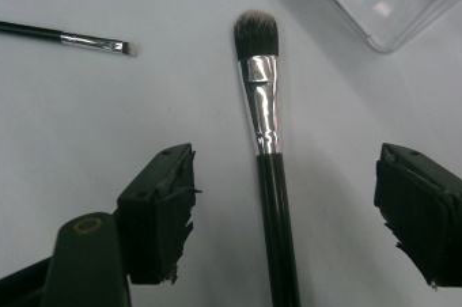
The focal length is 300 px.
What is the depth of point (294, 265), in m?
0.128
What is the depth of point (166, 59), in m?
0.145
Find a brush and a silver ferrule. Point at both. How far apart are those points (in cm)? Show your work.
Brush: at (254, 27), depth ≈ 13.8 cm
Silver ferrule: at (258, 72), depth ≈ 14.0 cm
Offset across the image ≈ 2.1 cm
Depth offset = 14.0 − 13.8 = 0.2 cm
Total distance = √(offset across the image² + depth offset²) = √(2.1² + 0.2²) = 2.1 cm
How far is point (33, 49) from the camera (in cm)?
14.7
